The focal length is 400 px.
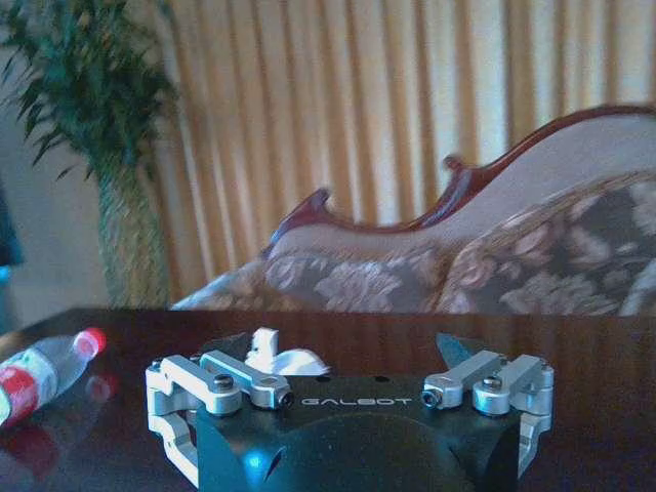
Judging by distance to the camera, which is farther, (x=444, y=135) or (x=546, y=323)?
(x=444, y=135)

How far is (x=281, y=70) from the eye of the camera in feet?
7.352

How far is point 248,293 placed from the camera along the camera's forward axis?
155.2cm

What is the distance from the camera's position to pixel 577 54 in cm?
181.6

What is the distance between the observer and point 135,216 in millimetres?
2024

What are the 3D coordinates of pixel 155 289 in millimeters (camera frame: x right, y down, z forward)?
(-926, 227, 2197)

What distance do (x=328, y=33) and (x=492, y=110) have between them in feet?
3.077

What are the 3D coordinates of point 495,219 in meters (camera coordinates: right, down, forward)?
(0.636, -0.106, 1.483)

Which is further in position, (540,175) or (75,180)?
(75,180)

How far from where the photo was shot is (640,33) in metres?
1.725

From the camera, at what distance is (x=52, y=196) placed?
8.175 ft

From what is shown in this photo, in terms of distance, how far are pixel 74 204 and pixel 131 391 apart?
8.712 feet

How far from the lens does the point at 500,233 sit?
53.01 inches

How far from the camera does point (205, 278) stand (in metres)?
2.722

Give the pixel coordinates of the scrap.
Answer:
(279, 354)

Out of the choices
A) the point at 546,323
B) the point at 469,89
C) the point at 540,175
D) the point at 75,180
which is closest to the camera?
the point at 546,323

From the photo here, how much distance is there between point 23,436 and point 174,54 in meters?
2.543

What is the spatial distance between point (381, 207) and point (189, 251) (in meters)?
1.355
